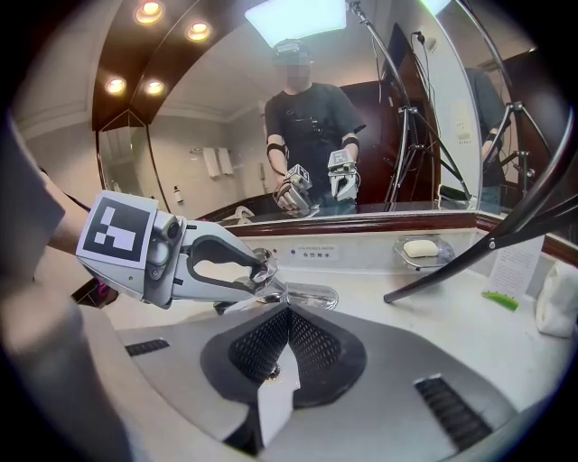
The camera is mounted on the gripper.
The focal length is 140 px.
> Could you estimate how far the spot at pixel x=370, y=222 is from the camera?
0.237 meters
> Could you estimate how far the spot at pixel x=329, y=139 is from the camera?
0.660 meters
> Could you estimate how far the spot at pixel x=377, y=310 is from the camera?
0.191 meters
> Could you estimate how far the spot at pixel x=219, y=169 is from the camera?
1.537 meters
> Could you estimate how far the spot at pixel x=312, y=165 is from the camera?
0.748 meters
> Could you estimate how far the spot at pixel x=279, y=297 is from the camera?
0.258 meters
